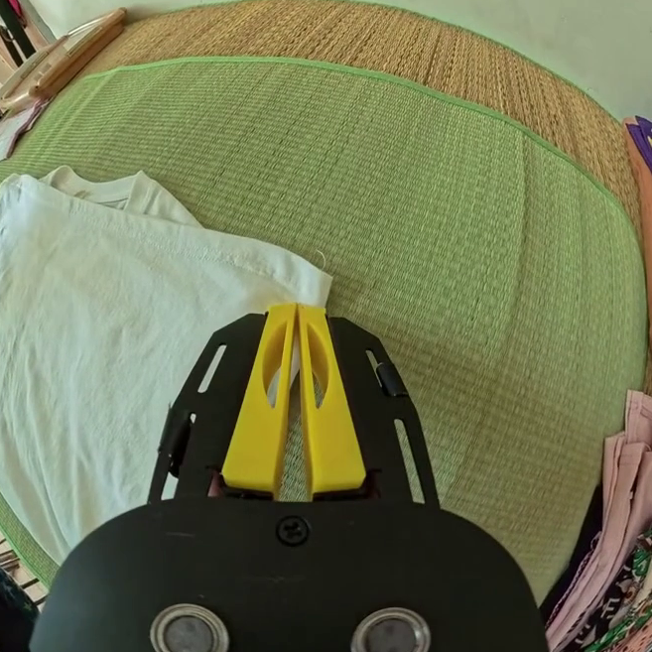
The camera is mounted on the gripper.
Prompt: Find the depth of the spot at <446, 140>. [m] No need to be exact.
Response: 0.21 m, roughly.

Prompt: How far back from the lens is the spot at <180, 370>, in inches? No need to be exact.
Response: Roughly 7 in.

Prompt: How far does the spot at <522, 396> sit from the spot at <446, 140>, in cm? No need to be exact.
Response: The distance is about 23 cm.

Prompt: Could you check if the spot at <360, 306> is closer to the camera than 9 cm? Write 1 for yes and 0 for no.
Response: 0

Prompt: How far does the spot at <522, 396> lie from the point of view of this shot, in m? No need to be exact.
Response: Looks like 0.17 m.

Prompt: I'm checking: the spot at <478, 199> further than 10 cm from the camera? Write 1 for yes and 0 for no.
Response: 1

